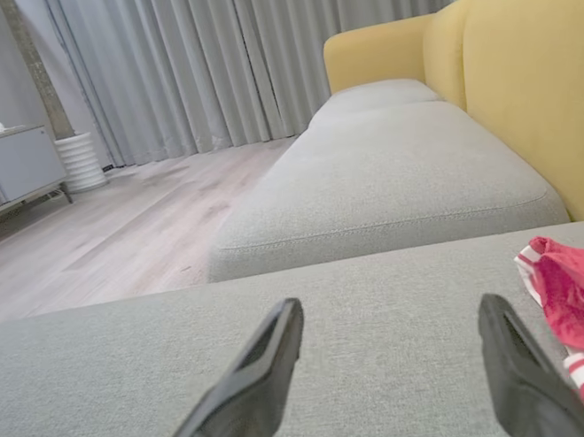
Under 2 m from the camera, the point at x=39, y=218? Format: JSON
Answer:
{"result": false}
Between the point at x=159, y=203 and the point at x=443, y=232, which is at greater depth? Format: JSON
Answer:
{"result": "point at x=159, y=203"}
Report the depth value at the point at x=43, y=145. Give it in metres. Format: JSON
Answer:
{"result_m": 2.94}
